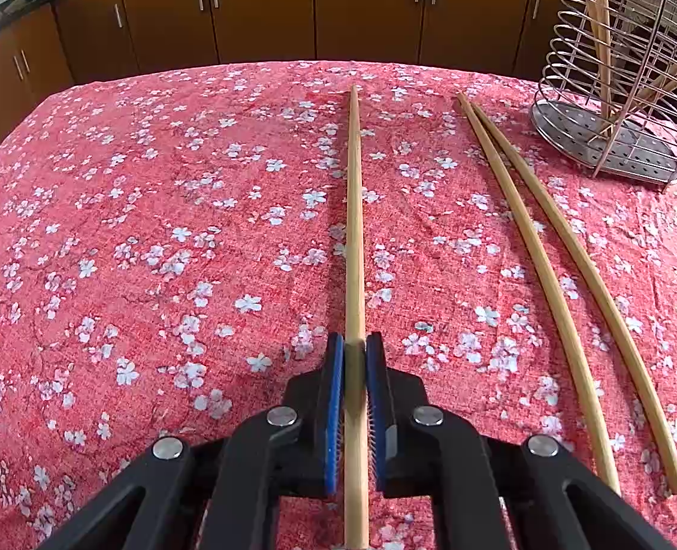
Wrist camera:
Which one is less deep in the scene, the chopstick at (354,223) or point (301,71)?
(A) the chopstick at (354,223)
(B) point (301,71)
(A)
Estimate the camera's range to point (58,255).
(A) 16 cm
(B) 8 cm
(A)
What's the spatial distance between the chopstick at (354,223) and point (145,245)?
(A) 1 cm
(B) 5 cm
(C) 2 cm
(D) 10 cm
(D)
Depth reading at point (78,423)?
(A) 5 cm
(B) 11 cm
(B)
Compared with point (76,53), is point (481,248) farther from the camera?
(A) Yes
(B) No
(B)
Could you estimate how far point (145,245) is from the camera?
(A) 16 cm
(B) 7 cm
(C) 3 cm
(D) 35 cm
(A)
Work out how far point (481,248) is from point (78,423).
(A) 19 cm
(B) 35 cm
(A)
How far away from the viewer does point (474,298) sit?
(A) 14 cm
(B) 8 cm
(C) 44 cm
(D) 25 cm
(A)
